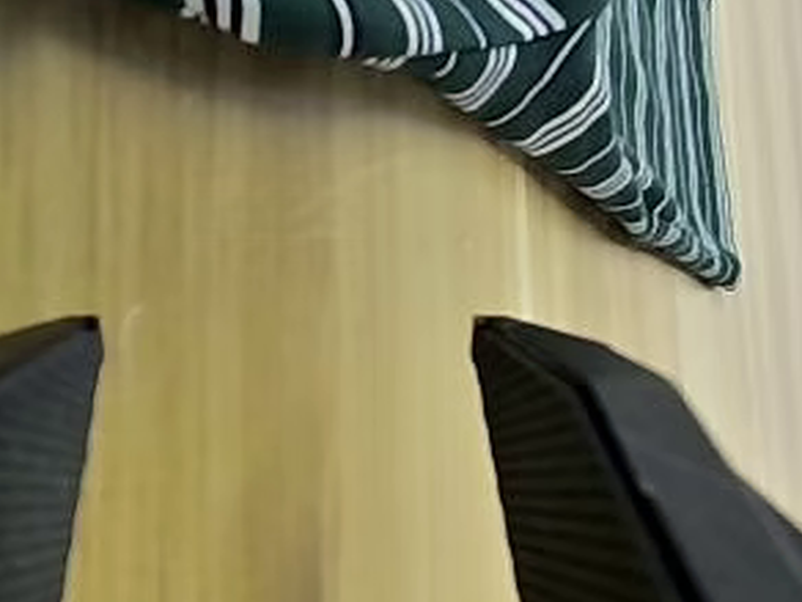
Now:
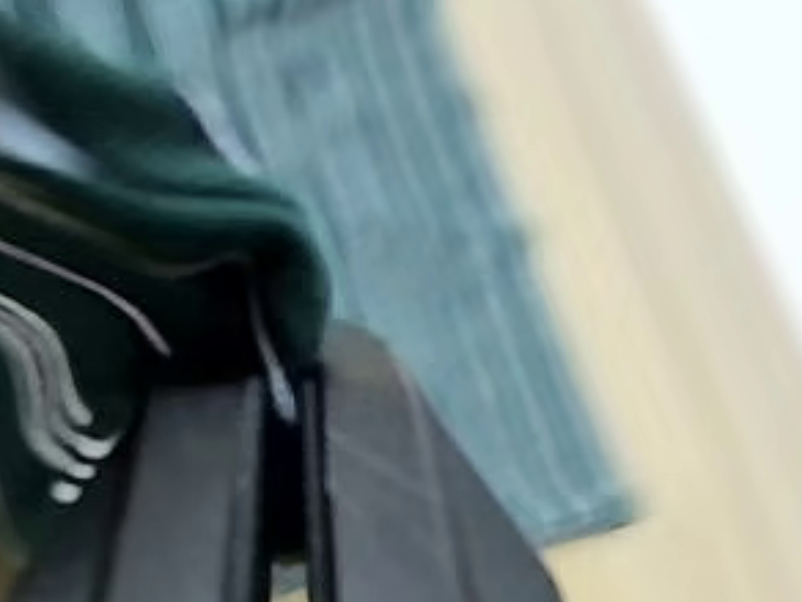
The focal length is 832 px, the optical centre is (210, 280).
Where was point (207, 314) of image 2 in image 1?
moved
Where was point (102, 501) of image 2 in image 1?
on the gripper
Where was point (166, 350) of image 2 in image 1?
on the gripper
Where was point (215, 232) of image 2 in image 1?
moved
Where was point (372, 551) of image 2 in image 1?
moved
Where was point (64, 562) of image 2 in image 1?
on the gripper
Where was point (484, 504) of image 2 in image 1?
on the gripper
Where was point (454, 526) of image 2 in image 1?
on the gripper
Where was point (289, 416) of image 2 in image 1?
on the gripper
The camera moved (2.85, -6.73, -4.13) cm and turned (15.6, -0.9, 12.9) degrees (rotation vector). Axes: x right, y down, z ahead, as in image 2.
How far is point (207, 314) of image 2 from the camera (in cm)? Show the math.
Match in image 1: it moved, so can't triangulate
Depth ≈ 8.2 cm
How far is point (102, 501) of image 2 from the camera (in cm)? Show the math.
Match in image 1: it moves with the camera, so can't triangulate
Depth ≈ 6.5 cm
